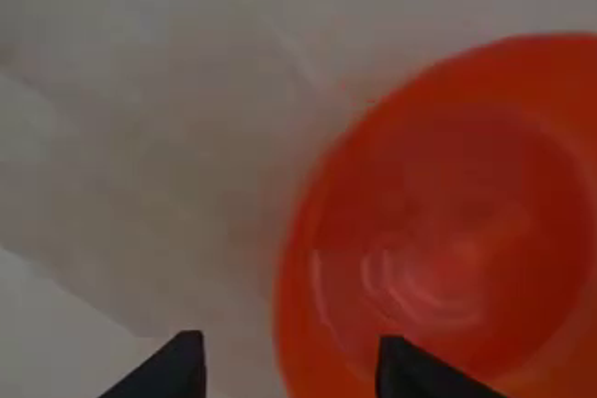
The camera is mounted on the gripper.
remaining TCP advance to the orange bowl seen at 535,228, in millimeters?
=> 78 millimeters
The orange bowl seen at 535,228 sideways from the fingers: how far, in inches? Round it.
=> 3 inches right
